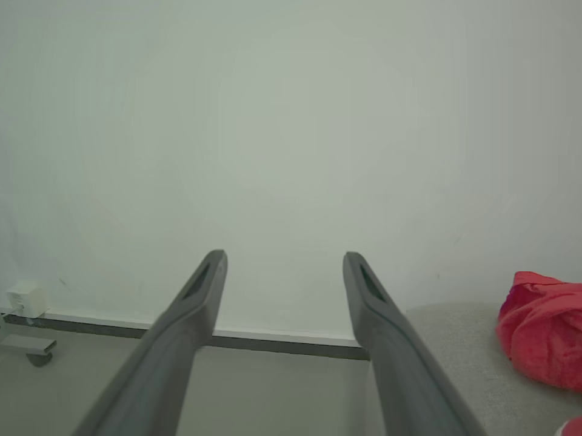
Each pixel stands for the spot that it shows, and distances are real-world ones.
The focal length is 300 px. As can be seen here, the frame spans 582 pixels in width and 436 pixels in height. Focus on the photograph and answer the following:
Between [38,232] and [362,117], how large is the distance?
91.1 cm

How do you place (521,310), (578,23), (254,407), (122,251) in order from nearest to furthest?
(521,310)
(578,23)
(254,407)
(122,251)

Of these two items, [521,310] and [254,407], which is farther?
[254,407]

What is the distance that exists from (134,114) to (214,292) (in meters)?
0.702

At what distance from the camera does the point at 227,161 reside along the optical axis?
661 millimetres

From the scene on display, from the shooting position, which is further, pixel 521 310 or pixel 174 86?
pixel 174 86

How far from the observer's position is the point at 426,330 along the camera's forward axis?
38.8 cm

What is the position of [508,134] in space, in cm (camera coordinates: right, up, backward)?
(40.0, 15.5, -55.0)

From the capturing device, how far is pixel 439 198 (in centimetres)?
60.8

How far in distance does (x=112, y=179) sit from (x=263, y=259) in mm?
415

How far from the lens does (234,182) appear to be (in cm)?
67.4

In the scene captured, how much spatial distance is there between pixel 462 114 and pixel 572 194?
10.58 inches

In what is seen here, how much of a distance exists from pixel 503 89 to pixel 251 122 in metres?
0.468

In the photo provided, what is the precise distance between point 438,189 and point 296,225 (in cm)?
30.3

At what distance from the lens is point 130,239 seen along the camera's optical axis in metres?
0.768

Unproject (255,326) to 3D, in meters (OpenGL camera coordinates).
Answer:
(-0.098, -0.295, -0.789)

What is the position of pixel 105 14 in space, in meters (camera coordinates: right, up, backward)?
(-0.374, 0.411, -0.609)

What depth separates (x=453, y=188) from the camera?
597 millimetres

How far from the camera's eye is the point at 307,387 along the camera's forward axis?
2.265ft

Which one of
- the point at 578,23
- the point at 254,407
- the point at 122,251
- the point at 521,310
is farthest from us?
the point at 122,251

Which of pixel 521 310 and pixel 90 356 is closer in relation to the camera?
pixel 521 310

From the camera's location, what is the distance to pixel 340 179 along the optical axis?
63.1cm

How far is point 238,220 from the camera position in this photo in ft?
2.299
